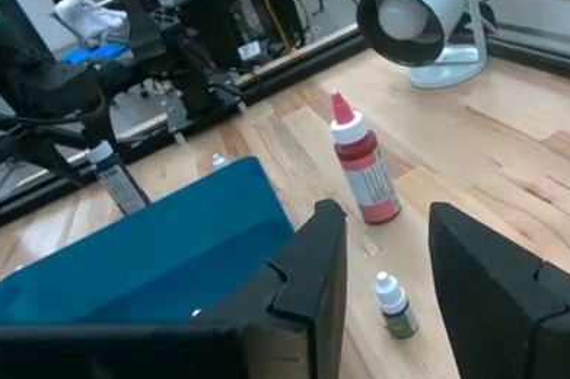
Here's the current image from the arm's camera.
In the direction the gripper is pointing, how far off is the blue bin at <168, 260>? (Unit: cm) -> 28.3 centimetres
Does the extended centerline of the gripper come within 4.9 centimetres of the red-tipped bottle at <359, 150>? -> Nope
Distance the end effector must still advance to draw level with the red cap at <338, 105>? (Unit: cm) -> 25.6 centimetres
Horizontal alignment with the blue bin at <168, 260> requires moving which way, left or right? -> Left
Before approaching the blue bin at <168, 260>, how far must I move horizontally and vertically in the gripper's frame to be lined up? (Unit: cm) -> Left by 17.8 centimetres / down by 21.0 centimetres
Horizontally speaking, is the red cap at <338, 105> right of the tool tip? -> Nope
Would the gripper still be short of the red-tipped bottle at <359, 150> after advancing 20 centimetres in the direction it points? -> Yep
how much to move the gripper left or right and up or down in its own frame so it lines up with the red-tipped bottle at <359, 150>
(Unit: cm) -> Right by 0.1 centimetres / down by 8.3 centimetres
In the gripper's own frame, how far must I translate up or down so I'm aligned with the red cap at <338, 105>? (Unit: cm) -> Down by 4.9 centimetres
